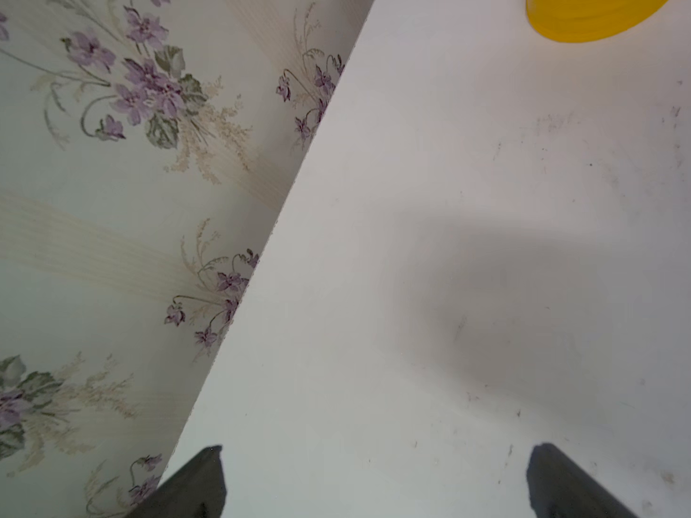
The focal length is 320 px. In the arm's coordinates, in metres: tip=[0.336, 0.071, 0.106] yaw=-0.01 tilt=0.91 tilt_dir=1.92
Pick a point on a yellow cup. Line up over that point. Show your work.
Yellow cup: pixel (589, 20)
Going straight down, the gripper lands at: (453, 435)
Offset right in the image ~ 0.111 m
Offset up in the image ~ 0.230 m
Image right, in the arm's axes = (cos(yaw), sin(yaw)) = (cos(-0.01), sin(-0.01)) = (1.000, -0.010)
Image up, in the arm's axes = (-sin(yaw), cos(yaw)) = (0.010, 1.000)
Move = offset right * image right + offset up * image up = 0.111 * (1.000, -0.010) + 0.230 * (0.010, 1.000) = (0.113, 0.229) m
Target = tip + move = (0.336, 0.071) + (0.113, 0.229) = (0.449, 0.300) m
Distance to move = sqrt(0.113**2 + 0.229**2) = 0.255 m
Lined up before moving (within 0.02 m)? 0.255 >= 0.02, so no
